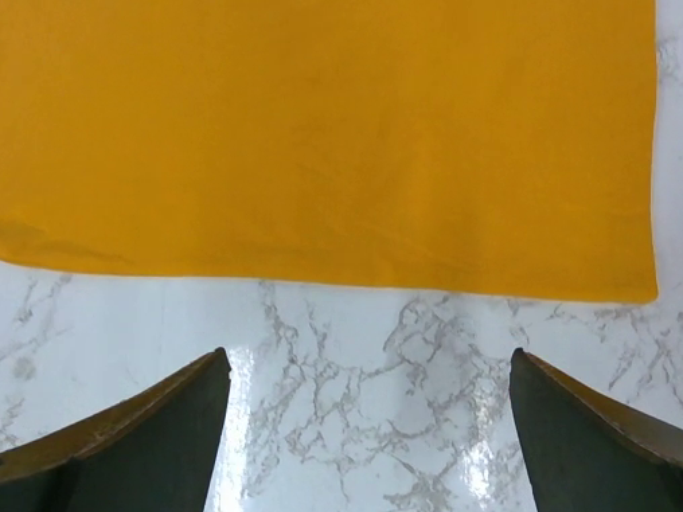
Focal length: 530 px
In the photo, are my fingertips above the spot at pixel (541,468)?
Yes.
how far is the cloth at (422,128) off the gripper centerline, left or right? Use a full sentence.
The side-to-side move that centers the gripper on the cloth at (422,128) is 3.1 cm right.
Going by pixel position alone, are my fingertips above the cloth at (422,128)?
No.
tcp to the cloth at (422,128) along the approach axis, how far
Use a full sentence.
The forward distance from the fingertips along the gripper's pointing direction to the cloth at (422,128) is 17.9 cm.
